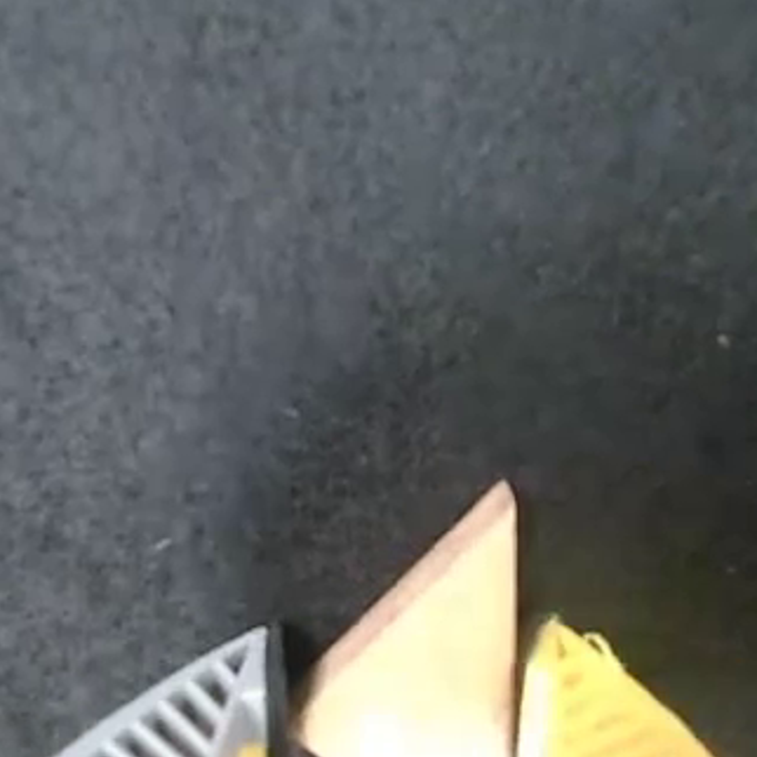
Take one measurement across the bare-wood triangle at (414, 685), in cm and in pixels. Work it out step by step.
Real size ≈ 2.3 cm
Opposite edges: (309, 684), (514, 686)
Size in pixels = √((514 - 309)² + (686 - 684)²) = 205 px
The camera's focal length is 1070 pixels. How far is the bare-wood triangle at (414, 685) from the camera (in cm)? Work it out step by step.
Depth = focal length · real size / size in pixels = 1070 · 2.3 / 205 = 12.0 cm
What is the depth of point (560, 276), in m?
0.11
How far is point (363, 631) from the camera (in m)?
0.12
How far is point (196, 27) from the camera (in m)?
0.10
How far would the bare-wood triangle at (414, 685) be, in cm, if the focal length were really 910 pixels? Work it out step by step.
Depth = focal length · real size / size in pixels = 910 · 2.3 / 205 = 10.2 cm
